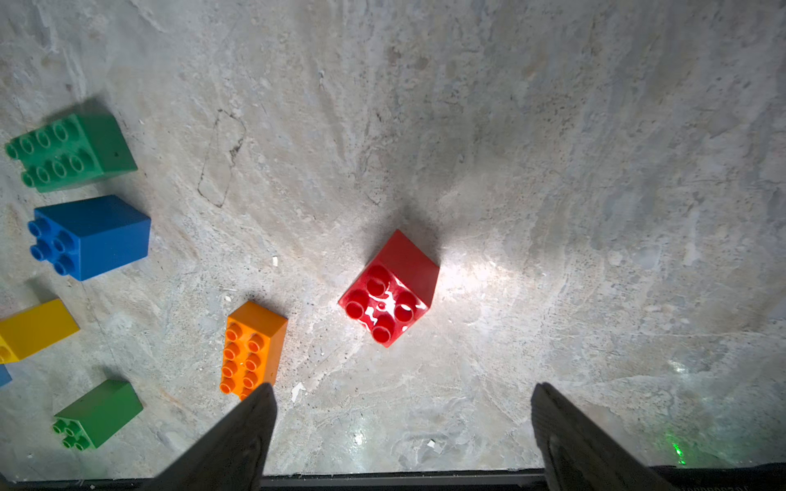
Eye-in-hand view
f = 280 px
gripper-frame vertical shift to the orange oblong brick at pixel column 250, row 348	Down by 5 centimeters.
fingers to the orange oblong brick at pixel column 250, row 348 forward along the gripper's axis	7 centimeters.
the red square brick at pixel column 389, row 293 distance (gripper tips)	4 centimeters.
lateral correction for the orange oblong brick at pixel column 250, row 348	Left by 10 centimeters.
